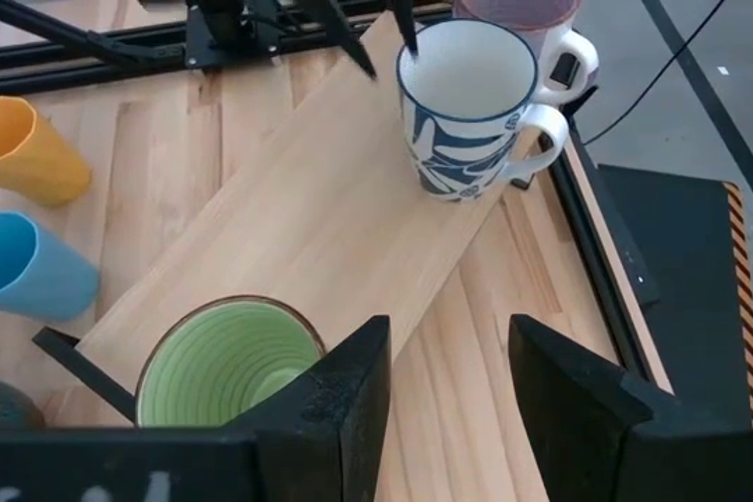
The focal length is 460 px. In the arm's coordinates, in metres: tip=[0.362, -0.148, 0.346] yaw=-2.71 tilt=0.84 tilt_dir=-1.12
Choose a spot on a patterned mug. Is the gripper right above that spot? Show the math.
Patterned mug: at (460, 103)
Where the gripper would land: (431, 449)
Error right in the picture ≈ 0.017 m
Error up in the picture ≈ 0.169 m
Picture right, in the arm's axes = (cos(yaw), sin(yaw)) = (cos(-2.71), sin(-2.71)) = (-0.908, -0.418)
Picture up, in the arm's axes = (-sin(yaw), cos(yaw)) = (0.418, -0.908)
Move = error right × picture right + error up × picture up = 0.017 × (-0.908, -0.418) + 0.169 × (0.418, -0.908) = (0.055, -0.161) m
Target = tip + move = (0.362, -0.148) + (0.055, -0.161) = (0.417, -0.309) m
Length of the move = √(0.055² + (-0.161)²) = 0.170 m
Lined up (within 0.02 m)? 0.170 ≥ 0.02, so no
